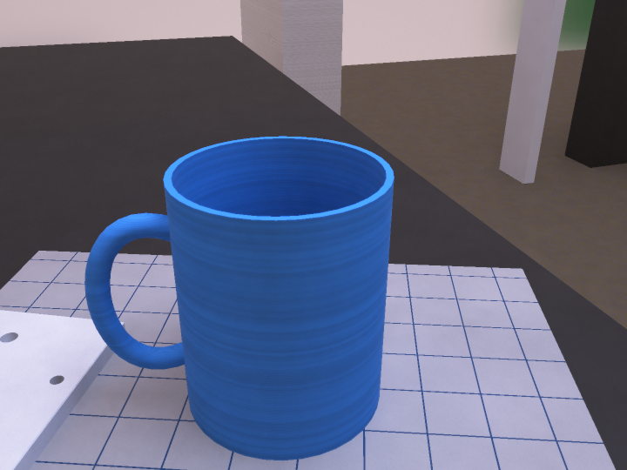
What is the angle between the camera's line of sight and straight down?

63 degrees

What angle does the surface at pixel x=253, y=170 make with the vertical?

0 degrees

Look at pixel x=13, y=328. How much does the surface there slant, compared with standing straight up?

88 degrees

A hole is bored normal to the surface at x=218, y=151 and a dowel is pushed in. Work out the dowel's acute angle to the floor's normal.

89 degrees

